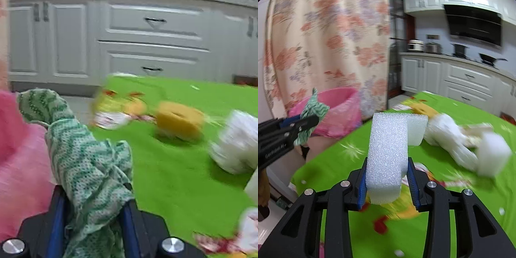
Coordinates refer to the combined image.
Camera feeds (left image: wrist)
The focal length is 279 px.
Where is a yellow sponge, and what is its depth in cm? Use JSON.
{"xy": [179, 120], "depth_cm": 35.1}
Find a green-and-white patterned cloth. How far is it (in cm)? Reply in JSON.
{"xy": [92, 176], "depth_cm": 10.8}
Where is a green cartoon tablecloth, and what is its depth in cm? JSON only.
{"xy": [185, 189], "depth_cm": 28.0}
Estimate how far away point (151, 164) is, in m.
0.322
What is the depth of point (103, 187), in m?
0.107
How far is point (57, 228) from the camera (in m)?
0.090
